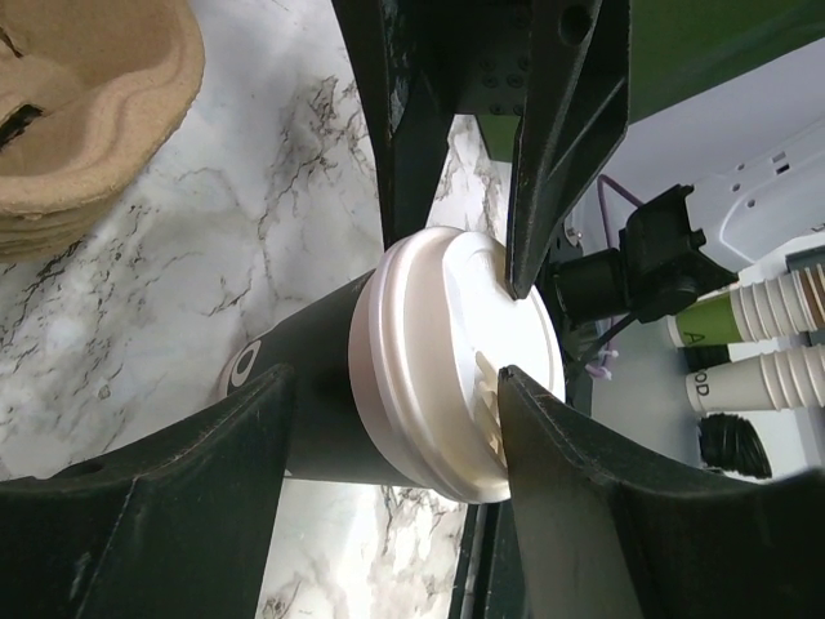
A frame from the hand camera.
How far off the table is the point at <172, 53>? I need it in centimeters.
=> 7.1
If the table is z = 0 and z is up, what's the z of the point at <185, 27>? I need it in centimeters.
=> 7.3
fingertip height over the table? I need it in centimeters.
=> 9.5
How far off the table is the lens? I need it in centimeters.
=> 19.6
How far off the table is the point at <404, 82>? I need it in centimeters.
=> 10.6
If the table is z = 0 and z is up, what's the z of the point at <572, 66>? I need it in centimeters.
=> 16.0
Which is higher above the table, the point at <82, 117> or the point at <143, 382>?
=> point at <82, 117>
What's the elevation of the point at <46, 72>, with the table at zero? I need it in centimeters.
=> 3.1
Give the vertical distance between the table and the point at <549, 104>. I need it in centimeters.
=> 15.0
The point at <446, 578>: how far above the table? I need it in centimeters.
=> 0.0
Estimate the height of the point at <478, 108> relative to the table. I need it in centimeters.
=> 10.7
